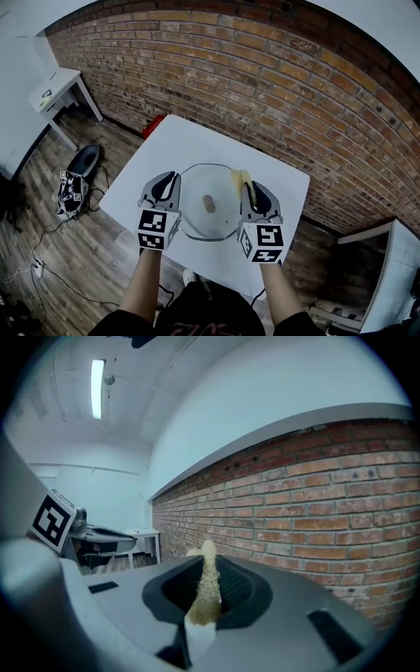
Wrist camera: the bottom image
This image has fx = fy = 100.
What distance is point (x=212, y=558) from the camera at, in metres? 0.110 metres
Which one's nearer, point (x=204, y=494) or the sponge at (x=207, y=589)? the sponge at (x=207, y=589)
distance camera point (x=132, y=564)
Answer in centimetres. 132.4 centimetres
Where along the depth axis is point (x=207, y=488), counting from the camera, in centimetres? 75.0 centimetres
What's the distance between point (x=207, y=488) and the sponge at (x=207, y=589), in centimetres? 69.8 centimetres
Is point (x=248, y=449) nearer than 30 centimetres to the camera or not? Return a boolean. false
